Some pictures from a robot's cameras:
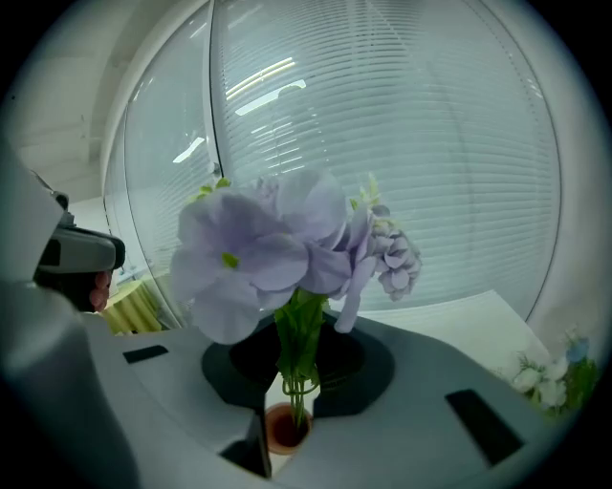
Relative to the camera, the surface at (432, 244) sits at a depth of 250mm.
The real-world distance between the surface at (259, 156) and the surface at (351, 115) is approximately 223mm.
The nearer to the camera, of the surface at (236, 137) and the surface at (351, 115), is the surface at (351, 115).
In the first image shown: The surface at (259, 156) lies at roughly 309mm from the camera.
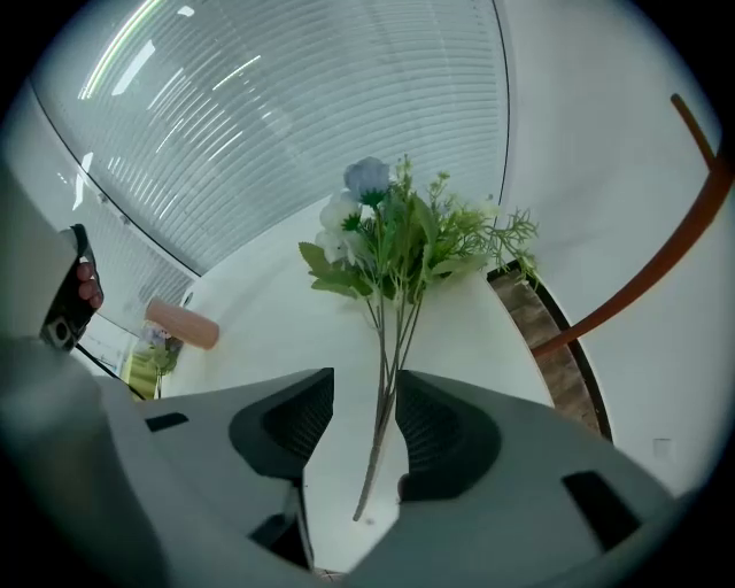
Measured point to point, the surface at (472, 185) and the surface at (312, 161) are 447mm apart.
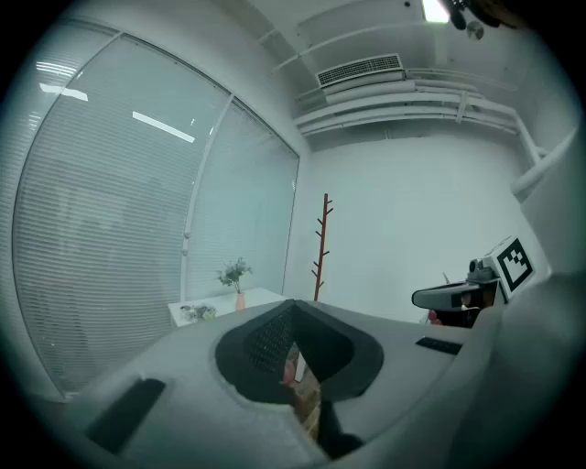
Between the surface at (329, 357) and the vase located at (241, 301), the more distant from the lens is the vase located at (241, 301).
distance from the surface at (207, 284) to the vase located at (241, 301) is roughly 332mm
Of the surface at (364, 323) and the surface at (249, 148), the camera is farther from the surface at (249, 148).
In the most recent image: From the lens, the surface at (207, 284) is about 866mm away.
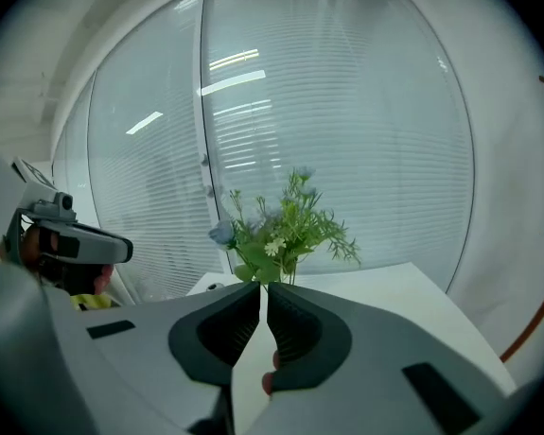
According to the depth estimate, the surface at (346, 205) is 408mm from the camera.
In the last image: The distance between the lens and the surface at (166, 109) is 397mm.
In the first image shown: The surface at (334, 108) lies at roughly 232mm from the camera.
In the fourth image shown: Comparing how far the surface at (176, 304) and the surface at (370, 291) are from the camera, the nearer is the surface at (176, 304).
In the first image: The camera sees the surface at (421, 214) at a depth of 243mm.
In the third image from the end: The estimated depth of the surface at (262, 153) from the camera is 280mm.
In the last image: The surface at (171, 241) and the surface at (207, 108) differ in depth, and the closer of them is the surface at (207, 108).
